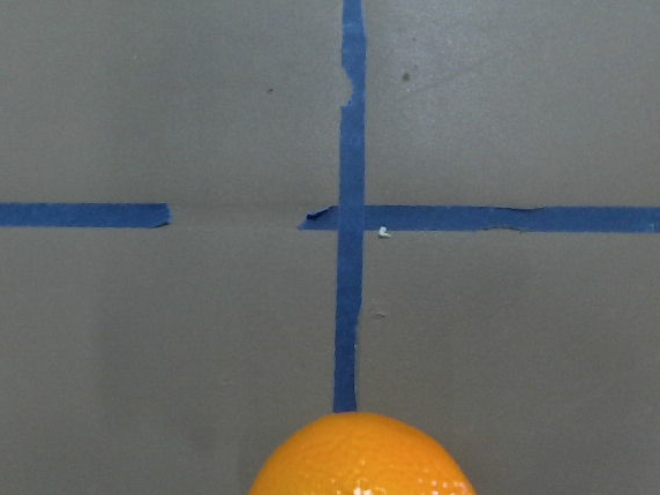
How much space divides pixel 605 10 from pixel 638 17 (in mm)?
13

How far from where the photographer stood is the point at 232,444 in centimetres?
20.2

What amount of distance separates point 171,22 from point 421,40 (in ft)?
0.345

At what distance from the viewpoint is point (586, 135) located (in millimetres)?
210

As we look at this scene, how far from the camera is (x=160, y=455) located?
20.3 centimetres

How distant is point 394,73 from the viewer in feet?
0.710

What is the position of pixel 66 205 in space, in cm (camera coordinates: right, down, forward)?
(-10.8, -1.7, 21.7)

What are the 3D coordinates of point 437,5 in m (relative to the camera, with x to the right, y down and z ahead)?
(0.044, -0.099, 0.219)

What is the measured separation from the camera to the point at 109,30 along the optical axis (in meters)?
0.225

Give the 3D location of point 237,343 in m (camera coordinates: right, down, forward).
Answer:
(-0.036, 0.037, 0.206)

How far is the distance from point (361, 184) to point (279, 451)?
103mm

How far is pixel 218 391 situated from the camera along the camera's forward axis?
0.670 ft

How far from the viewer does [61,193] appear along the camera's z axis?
0.714 ft

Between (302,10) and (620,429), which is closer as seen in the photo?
(620,429)

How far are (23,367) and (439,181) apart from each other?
18.1 centimetres

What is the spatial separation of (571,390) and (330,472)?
100mm

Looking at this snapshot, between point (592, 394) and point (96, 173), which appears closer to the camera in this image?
point (592, 394)

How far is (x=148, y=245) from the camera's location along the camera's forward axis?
213 mm

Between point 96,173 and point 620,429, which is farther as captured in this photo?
point 96,173

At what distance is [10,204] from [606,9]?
25.5cm

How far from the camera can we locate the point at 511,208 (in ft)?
0.680
